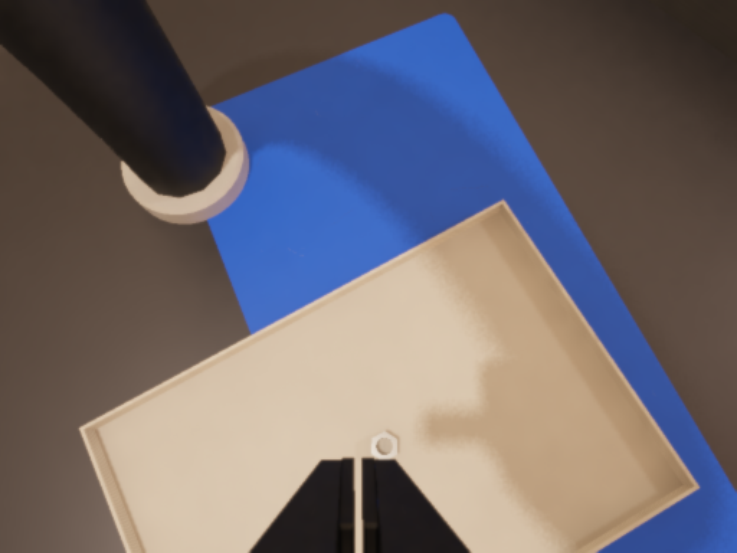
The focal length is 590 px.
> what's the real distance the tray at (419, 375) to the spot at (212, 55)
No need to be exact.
about 12 in
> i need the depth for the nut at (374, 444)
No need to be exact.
about 15 in
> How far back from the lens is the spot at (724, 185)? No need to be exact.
about 17 in
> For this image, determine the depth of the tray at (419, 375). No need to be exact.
about 15 in
